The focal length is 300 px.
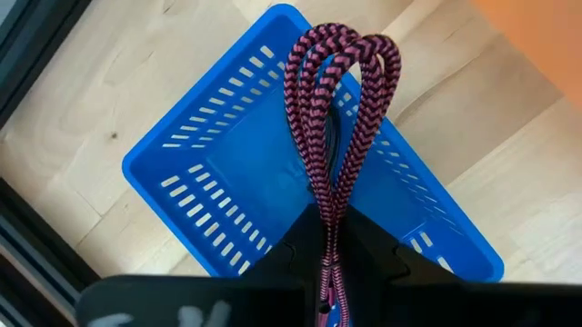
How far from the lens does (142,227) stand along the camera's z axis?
0.708 feet

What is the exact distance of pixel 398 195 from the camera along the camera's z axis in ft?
0.593

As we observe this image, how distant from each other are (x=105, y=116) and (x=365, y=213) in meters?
0.190

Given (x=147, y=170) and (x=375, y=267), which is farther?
(x=147, y=170)

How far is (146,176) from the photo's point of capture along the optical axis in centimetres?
15.1

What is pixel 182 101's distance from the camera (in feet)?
0.449

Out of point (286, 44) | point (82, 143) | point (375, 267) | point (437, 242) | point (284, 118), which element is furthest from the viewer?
point (82, 143)

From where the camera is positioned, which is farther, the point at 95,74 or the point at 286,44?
the point at 95,74

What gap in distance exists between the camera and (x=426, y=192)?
136 millimetres

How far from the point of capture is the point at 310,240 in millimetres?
74

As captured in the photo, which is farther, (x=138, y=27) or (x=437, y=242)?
(x=138, y=27)

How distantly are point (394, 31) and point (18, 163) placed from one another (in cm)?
28.2

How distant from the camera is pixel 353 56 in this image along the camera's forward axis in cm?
6.8

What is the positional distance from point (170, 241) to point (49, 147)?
11.3 centimetres

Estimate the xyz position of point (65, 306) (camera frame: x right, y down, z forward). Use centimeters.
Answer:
(-17.1, 10.5, 21.8)

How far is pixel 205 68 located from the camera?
0.189 meters

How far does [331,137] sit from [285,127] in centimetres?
3.0

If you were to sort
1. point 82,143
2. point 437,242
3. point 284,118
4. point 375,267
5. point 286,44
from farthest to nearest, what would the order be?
1. point 82,143
2. point 284,118
3. point 437,242
4. point 286,44
5. point 375,267

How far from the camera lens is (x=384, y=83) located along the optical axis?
0.245ft

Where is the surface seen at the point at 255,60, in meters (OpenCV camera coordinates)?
(-0.020, -0.055, 0.153)

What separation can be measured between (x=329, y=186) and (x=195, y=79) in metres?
0.143

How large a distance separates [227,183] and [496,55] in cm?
17.7

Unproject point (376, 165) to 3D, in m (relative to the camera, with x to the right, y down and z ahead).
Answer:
(0.050, 0.000, 0.179)
